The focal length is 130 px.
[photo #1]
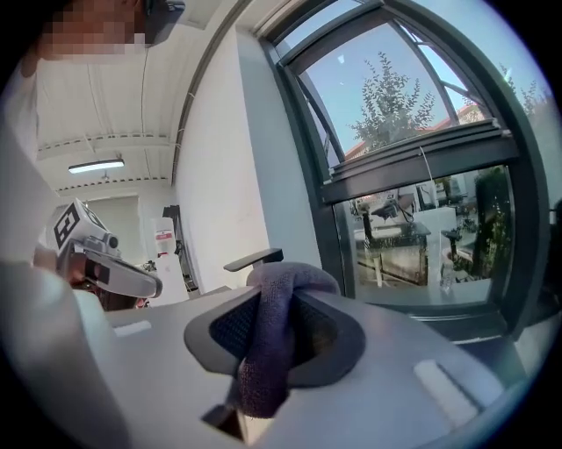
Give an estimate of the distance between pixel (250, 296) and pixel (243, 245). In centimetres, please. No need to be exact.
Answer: About 38cm
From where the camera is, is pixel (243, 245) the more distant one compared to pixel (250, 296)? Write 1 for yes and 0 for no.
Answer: 1
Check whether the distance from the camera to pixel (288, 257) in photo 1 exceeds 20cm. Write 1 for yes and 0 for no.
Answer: 1
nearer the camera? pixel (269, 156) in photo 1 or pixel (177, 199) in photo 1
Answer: Pixel (269, 156) in photo 1
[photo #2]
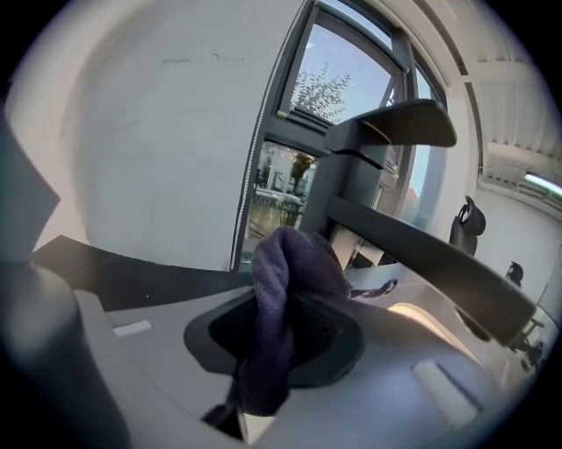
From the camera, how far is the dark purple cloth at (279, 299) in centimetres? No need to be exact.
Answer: About 8cm
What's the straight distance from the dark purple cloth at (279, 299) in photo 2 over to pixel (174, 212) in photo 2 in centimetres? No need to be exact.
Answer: About 16cm
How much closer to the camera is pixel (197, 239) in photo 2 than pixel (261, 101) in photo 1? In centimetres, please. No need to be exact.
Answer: 24cm
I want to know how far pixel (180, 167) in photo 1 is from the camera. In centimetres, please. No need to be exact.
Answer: About 196cm
